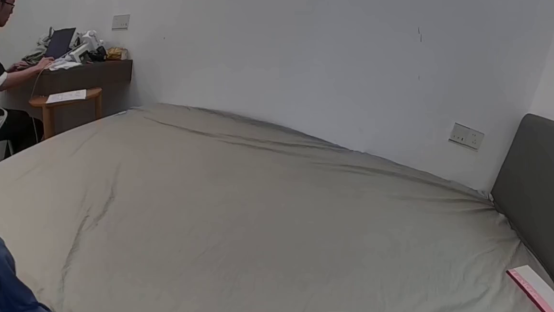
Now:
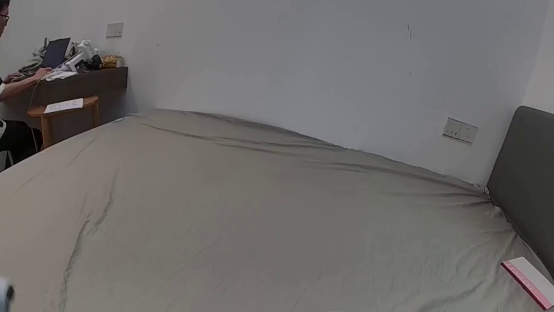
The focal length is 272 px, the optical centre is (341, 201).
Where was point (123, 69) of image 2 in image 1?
[128, 62]
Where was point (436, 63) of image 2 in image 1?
[445, 68]
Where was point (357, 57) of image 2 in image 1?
[366, 59]
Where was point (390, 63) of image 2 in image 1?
[399, 65]
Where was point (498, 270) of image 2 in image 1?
[503, 278]
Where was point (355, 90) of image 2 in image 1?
[363, 92]
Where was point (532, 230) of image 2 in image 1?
[536, 239]
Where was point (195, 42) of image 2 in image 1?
[203, 37]
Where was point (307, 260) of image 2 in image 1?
[314, 264]
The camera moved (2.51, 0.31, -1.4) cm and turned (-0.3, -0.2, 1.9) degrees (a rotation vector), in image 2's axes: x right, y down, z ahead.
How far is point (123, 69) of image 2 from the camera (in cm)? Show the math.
In image 1: (128, 62)
Lens distortion: too large to triangulate
Estimated depth: about 121.1 cm
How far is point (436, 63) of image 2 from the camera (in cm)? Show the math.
In image 1: (445, 68)
Lens distortion: too large to triangulate
Estimated depth: about 115.6 cm
